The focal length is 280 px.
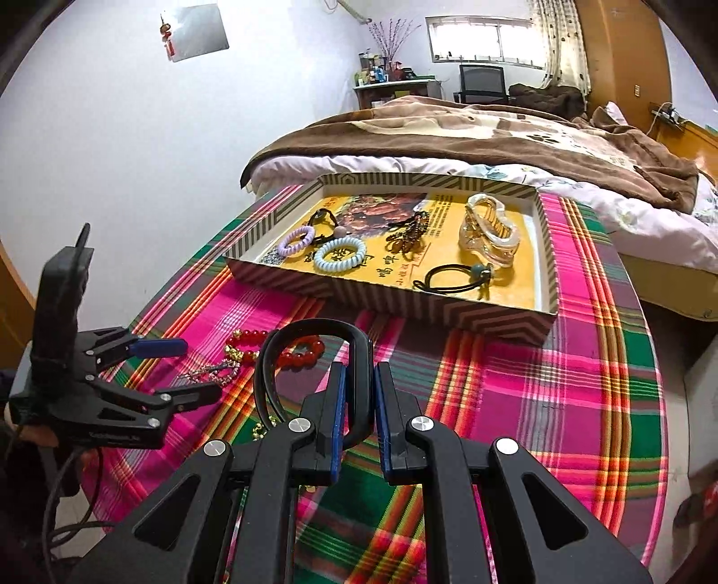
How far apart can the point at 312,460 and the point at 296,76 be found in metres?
2.259

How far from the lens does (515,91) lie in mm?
1521

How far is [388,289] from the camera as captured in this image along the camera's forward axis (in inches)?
7.90

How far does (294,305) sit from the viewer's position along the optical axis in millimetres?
256

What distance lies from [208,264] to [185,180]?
1.178 metres

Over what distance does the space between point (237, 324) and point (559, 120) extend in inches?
83.12

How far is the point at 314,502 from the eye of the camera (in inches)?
5.10

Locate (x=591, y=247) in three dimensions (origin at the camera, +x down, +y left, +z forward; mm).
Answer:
(-64, -276, 233)

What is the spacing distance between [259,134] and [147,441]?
5.948 ft

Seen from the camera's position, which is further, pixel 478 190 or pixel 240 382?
pixel 478 190

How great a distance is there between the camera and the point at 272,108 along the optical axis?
144.2 centimetres

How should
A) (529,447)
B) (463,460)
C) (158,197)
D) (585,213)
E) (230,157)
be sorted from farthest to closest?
(230,157) → (158,197) → (585,213) → (529,447) → (463,460)

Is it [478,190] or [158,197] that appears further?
[158,197]

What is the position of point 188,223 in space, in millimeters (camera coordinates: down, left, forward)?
(-414, 890, 1221)

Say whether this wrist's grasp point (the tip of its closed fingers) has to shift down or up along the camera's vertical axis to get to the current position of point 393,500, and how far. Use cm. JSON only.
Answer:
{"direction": "down", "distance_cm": 7.4}

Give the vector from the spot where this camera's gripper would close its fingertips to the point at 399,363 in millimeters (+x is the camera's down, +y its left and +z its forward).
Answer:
(8, -29, 62)

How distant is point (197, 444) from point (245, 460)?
151 millimetres

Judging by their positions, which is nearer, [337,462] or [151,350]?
[337,462]

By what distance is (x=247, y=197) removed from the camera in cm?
152.4

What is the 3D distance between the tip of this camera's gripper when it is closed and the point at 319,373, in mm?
76

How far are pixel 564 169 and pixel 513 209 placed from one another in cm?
50.4

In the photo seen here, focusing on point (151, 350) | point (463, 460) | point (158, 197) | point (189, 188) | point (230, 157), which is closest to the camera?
point (463, 460)

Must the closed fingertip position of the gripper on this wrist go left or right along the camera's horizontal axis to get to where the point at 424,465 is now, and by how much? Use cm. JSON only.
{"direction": "right", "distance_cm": 1.7}

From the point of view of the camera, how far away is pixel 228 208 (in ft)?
4.674

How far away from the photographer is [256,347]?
0.743 ft

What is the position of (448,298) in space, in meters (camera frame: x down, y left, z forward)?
(-0.002, -0.062, 0.179)

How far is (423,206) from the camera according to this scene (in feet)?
1.119
